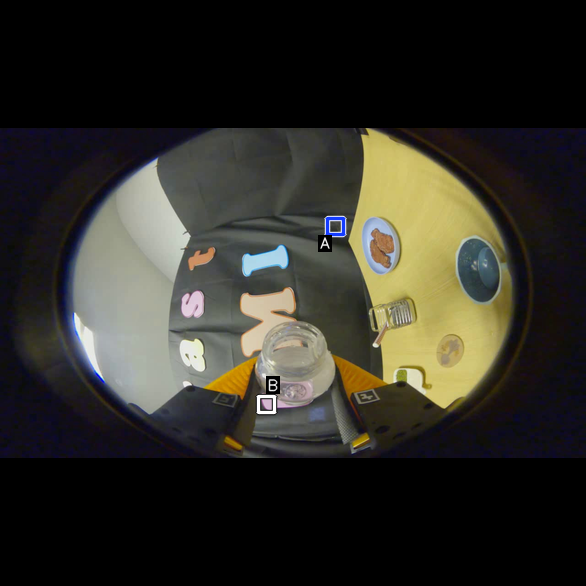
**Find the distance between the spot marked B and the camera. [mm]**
I'd estimate 551 millimeters.

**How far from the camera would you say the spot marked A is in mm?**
Roughly 940 millimeters from the viewpoint.

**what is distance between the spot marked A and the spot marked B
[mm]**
I'd say 1318 millimeters.

